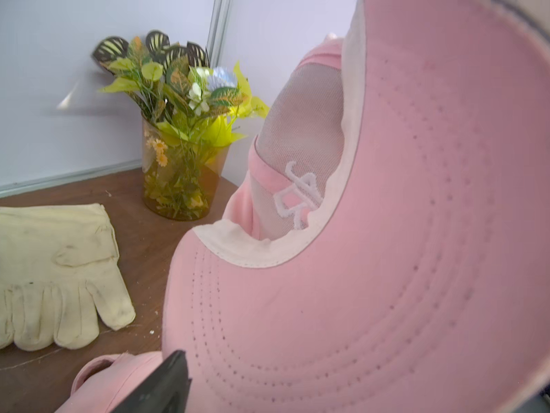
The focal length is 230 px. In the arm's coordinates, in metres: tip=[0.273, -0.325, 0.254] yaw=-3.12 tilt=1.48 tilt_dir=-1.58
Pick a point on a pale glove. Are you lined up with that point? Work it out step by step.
Pale glove: pixel (48, 275)
Spot straight below the gripper: below the image
Offset right in the image ≈ -0.239 m
Offset up in the image ≈ 0.163 m
Image right, in the arm's axes = (cos(yaw), sin(yaw)) = (cos(-3.12), sin(-3.12)) = (-1.000, -0.022)
Image up, in the arm's axes = (-sin(yaw), cos(yaw)) = (0.022, -1.000)
Move = offset right · image right + offset up · image up = -0.239 · (-1.000, -0.022) + 0.163 · (0.022, -1.000) = (0.243, -0.158) m
Target = tip + move = (0.273, -0.325) + (0.243, -0.158) = (0.516, -0.483) m
Distance to move = √(0.243² + (-0.158)²) = 0.290 m
Lined up (within 0.02 m)? 0.290 ≥ 0.02, so no
